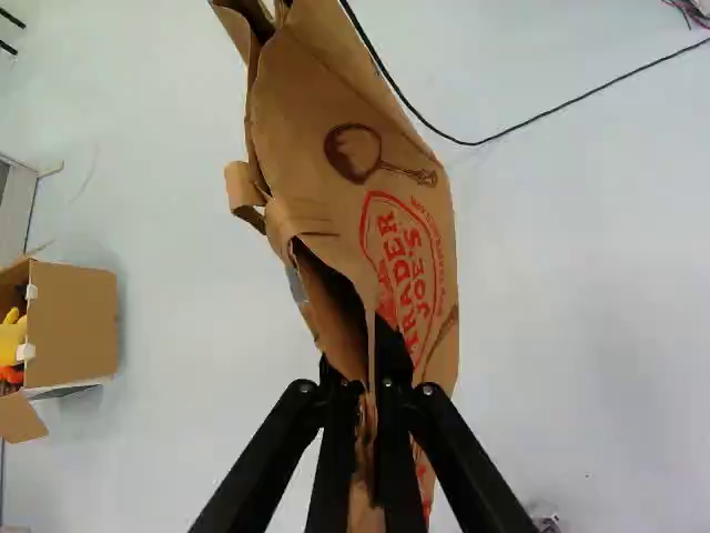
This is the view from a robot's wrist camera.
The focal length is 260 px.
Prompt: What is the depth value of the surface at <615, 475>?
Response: 690 millimetres.

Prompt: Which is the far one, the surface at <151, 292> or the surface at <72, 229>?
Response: The surface at <72, 229>.

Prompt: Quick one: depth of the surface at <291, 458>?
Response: 111 millimetres.

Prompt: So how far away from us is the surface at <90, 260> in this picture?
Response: 1216 millimetres.

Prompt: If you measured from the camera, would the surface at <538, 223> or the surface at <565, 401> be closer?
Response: The surface at <565, 401>.

